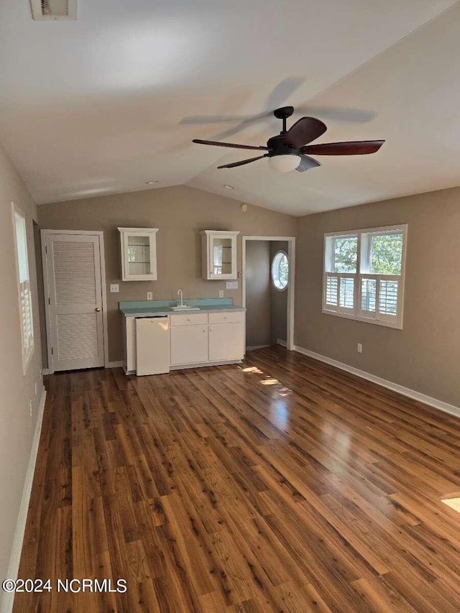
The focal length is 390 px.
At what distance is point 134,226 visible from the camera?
234 inches

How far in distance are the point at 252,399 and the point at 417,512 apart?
2294mm

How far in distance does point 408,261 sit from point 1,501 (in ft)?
14.6

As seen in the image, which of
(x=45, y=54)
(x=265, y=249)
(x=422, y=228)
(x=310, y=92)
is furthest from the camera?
(x=265, y=249)

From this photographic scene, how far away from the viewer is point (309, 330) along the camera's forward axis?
6684mm

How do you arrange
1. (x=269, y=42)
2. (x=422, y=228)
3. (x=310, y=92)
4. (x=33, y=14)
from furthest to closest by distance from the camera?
(x=422, y=228) → (x=310, y=92) → (x=269, y=42) → (x=33, y=14)

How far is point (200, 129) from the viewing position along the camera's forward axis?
316 centimetres

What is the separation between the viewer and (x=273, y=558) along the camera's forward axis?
215 cm

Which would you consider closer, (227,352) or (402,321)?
(402,321)

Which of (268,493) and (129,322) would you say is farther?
(129,322)

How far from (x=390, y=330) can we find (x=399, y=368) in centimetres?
48

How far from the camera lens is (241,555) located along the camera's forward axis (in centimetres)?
217

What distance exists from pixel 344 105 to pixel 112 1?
1.98 metres

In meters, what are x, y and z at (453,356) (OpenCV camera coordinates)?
(2.36, 0.53, 4.12)

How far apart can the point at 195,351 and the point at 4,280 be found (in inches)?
145

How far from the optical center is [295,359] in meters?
6.48

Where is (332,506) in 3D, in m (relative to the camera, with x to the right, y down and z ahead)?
(0.68, 1.33, 2.61)

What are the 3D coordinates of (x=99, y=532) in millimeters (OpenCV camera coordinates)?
(-783, 1359, 2352)

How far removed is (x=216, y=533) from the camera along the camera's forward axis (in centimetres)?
235

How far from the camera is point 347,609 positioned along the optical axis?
183cm

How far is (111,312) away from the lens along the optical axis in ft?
19.3

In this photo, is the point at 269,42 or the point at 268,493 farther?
the point at 268,493

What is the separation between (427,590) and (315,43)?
279cm
